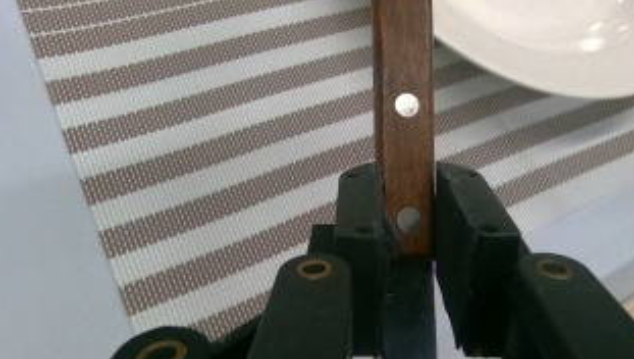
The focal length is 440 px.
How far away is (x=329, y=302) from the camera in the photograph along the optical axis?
0.193 feet

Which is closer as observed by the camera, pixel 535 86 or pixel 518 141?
pixel 535 86

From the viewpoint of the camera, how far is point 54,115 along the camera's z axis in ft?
0.61

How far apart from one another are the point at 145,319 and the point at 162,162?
6.2 centimetres

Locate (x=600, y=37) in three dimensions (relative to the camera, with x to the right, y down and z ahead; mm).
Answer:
(153, -77, 226)

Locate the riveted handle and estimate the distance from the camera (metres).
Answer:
(402, 74), 0.099 metres

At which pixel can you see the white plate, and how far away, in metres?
(563, 13), 0.241 metres

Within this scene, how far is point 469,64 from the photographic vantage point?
227 millimetres

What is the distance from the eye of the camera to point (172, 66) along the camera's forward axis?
0.662 feet

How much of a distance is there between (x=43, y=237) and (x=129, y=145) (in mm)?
45

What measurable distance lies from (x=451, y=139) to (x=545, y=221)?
59mm

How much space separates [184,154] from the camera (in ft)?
0.62

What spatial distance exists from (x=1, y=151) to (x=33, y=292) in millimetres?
56

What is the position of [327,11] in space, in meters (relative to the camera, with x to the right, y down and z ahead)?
(0.006, -0.085, 0.226)

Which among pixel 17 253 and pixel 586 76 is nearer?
pixel 17 253

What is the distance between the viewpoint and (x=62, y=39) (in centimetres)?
19.9

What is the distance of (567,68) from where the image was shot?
0.20 meters

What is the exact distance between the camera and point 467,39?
191mm

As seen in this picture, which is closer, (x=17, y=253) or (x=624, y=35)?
(x=17, y=253)
